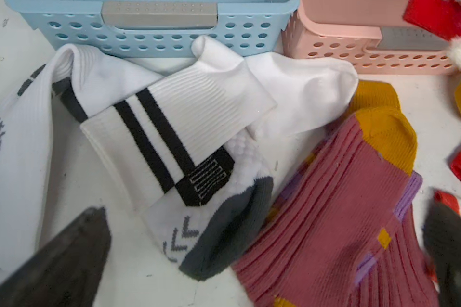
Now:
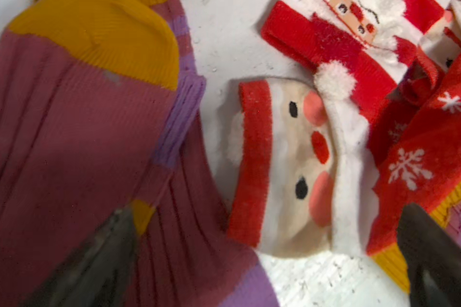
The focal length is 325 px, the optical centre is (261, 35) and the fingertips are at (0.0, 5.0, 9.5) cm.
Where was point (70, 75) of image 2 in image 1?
[362, 146]
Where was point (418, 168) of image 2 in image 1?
out of view
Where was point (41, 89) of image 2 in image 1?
[350, 149]
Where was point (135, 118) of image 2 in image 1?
[388, 182]
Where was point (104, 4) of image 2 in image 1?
[391, 118]
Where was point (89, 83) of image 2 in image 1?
[369, 154]
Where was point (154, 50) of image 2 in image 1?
[403, 150]
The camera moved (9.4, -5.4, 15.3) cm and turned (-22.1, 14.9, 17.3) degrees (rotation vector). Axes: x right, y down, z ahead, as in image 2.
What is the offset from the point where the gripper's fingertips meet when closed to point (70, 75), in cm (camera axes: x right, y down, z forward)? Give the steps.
Match in image 1: (362, 146)
Lens distortion: small
Corrected for the turn = (362, 146) rotated by (22.1, -14.9, -17.3) degrees = (280, -4)
Parallax in x = 280 − 70 = 210 px
Pixels from centre = 280 − 261 = 19 px
Depth = (focal length × move right − pixels from centre × move ahead) ÷ parallax = (325 × 9.4 − 19 × 15.3) ÷ 210 = (3055 − 290.7) ÷ 210 = 2764.3 ÷ 210 = 13.2 cm
Right of the camera = (x − centre x) × depth ÷ focal length = (70 − 261) × 13.2 ÷ 325 = -7.8 cm
Down from the camera = (y − centre y) × depth ÷ focal length = (75 − 35) × 13.2 ÷ 325 = 1.6 cm
From the fingertips = (right, down, depth) − fingertips = (-7.8, 1.6, 13.2) − (0.0, 5.0, 9.5) = (-7.8, -3.4, 3.7) cm
Is that point where the fingertips would close? no
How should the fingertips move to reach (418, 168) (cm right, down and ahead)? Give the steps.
Match in image 1: out of view, so can't triangulate
Estimated depth ≈ 14.7 cm
Right of the camera ≈ 7.1 cm
Down from the camera ≈ 5.7 cm
From the fingertips = (right, down, depth) − fingertips = (7.1, 5.7, 14.7) − (0.0, 5.0, 9.5) = (7.1, 0.7, 5.2) cm
Is that point where the fingertips would close? no
